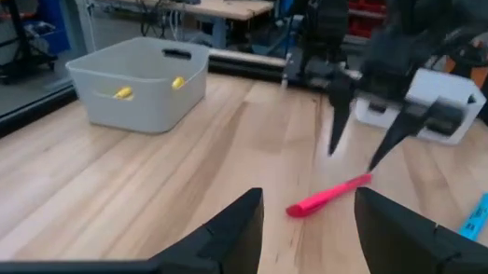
Query: If I wanted my jaws lined up with the blue marker, how far would I slide sideways?
Result: right 18.8 centimeters
Query: how far forward must the claw go to be level with the blue marker
Result: 17.3 centimeters
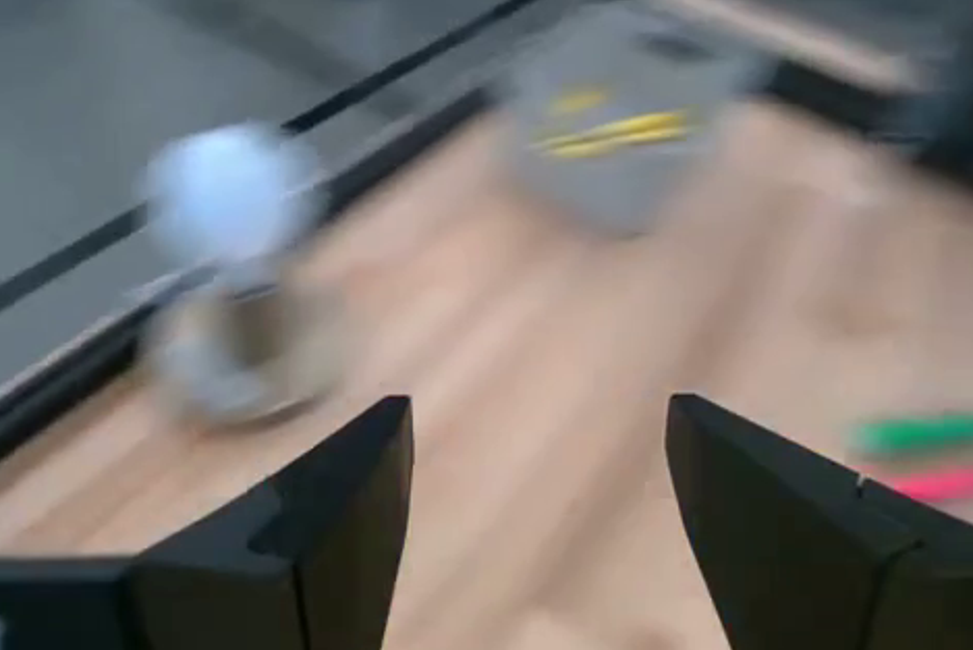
Query: If I wanted my jaws lined up with the pink marker at (961, 482), how far would I slide sideways?
Result: right 25.7 centimeters
Query: how far forward must the claw go to be level with the green marker at (920, 432)
Result: 24.6 centimeters
